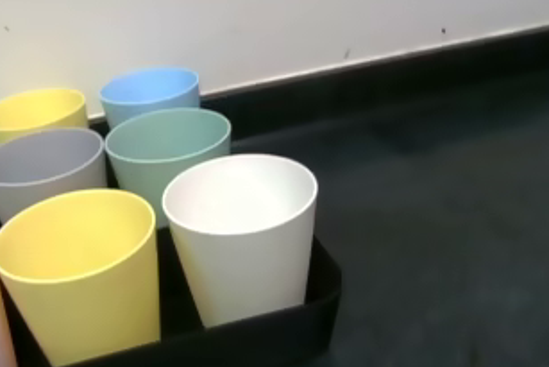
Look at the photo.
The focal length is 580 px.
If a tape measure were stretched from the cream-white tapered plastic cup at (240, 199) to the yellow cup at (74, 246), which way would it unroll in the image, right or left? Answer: left
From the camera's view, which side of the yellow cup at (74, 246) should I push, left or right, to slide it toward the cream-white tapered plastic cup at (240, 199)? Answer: left
